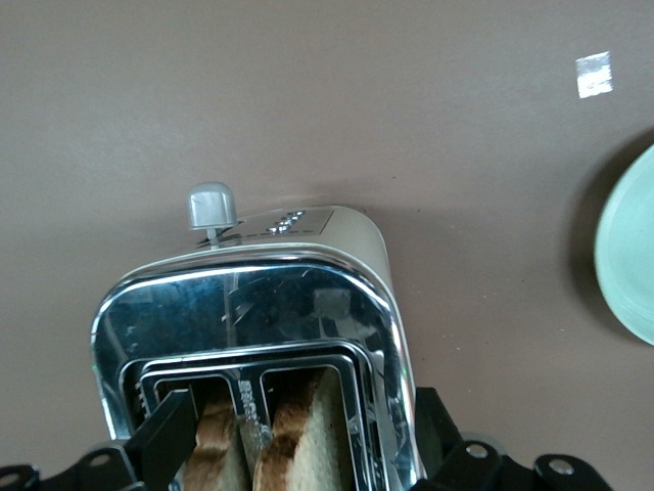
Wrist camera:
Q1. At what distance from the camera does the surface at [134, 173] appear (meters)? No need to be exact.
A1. 0.35

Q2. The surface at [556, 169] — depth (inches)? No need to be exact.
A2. 13

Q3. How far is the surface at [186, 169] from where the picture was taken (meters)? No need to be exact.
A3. 0.35

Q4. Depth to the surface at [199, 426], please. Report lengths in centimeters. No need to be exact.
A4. 19

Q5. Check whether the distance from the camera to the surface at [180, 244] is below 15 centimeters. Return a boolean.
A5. false

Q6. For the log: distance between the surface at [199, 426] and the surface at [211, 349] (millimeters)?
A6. 46

